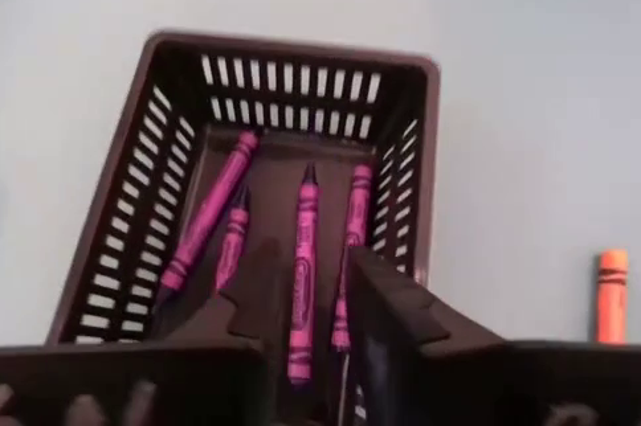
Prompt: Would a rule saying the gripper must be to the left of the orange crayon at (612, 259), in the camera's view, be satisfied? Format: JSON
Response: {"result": "yes"}

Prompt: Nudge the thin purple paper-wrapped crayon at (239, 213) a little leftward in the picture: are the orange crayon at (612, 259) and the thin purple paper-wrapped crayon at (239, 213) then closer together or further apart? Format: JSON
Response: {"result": "further apart"}

